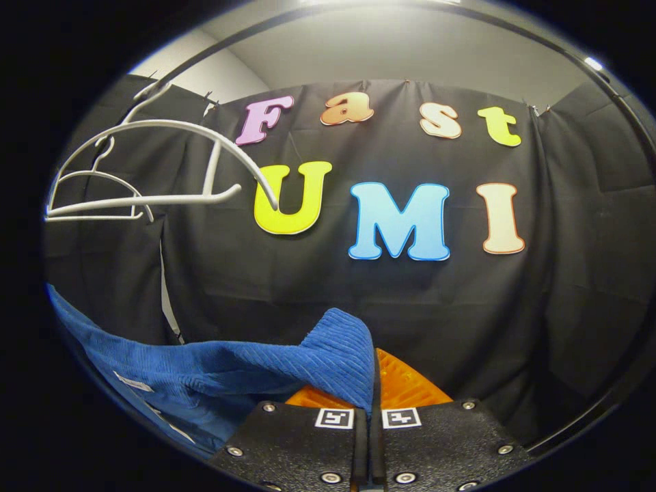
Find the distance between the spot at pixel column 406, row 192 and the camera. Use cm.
68.3

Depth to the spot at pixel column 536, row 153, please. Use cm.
52.3

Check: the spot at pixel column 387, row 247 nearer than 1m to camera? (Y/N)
Y

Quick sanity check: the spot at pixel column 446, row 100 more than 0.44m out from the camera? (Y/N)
Y

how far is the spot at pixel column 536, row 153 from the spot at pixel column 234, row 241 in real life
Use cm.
132.4

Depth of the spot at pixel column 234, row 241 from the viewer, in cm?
79.8

